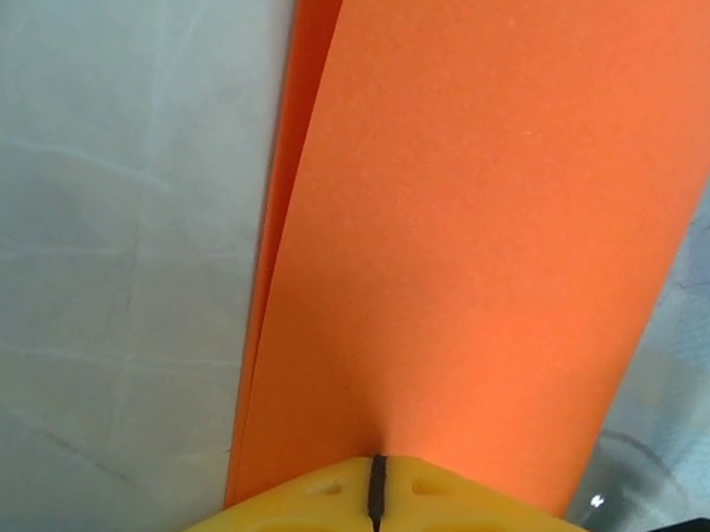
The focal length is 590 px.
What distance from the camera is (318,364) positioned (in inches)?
2.77

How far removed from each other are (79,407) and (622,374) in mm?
120

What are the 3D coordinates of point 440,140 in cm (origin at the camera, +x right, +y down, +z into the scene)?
(1.0, -1.5, 7.0)

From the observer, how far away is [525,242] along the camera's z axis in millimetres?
89

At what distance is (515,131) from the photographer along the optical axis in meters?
0.079

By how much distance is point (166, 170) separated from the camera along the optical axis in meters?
0.049

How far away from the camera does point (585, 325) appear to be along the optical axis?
0.112m

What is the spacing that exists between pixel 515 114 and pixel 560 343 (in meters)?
0.050

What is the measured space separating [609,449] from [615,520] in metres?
0.041

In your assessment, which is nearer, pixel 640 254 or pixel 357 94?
pixel 357 94

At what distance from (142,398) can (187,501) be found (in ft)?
0.050

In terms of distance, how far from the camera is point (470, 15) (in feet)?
0.218

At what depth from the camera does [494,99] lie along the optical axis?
7.4 centimetres

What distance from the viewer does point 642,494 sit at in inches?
7.12

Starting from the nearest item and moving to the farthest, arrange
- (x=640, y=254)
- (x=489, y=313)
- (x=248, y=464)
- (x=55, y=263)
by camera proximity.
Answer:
1. (x=55, y=263)
2. (x=248, y=464)
3. (x=489, y=313)
4. (x=640, y=254)

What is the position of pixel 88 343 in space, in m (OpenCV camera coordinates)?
(-0.023, 0.007, 0.051)

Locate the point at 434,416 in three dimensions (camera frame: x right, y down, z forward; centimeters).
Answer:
(1.2, 2.3, 9.0)

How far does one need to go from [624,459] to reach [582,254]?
0.085 m

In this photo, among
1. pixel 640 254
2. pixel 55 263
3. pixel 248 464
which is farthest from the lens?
pixel 640 254

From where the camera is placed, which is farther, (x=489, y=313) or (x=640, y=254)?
(x=640, y=254)

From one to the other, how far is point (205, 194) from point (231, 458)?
3.2 cm

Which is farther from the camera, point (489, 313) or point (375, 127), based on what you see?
point (489, 313)

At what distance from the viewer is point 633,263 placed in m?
0.117
